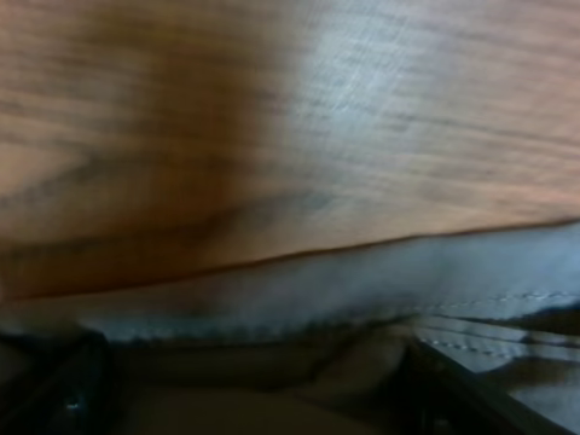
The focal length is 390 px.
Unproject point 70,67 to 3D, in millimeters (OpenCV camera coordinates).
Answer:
(-48, -33, 81)

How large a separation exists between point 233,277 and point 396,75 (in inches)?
2.40

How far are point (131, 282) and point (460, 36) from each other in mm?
96

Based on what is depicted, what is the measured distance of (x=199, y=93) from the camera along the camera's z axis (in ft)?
0.283

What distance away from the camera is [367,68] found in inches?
3.52

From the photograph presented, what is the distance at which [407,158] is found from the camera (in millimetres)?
96

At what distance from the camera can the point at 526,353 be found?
0.116 meters

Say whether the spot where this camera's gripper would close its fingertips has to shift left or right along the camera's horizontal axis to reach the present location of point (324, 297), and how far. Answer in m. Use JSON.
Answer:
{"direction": "right", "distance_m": 0.018}

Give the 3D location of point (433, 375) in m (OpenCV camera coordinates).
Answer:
(0.029, 0.032, 0.083)

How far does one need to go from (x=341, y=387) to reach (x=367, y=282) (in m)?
0.028

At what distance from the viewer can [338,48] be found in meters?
0.088

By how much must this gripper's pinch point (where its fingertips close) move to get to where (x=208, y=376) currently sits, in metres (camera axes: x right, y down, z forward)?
(-0.012, 0.007, 0.006)

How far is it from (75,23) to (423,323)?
11.2cm

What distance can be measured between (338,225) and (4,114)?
8.2 centimetres

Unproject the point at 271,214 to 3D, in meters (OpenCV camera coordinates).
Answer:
(-0.005, -0.001, 0.096)

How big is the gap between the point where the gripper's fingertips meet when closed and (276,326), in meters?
0.011

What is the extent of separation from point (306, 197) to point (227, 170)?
0.065ft

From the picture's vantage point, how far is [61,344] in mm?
93

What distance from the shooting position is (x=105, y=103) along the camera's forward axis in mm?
84

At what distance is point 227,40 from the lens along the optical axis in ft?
0.277

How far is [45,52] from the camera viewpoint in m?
0.080

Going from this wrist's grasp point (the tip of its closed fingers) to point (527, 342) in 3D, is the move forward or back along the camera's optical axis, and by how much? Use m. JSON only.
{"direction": "forward", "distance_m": 0.022}
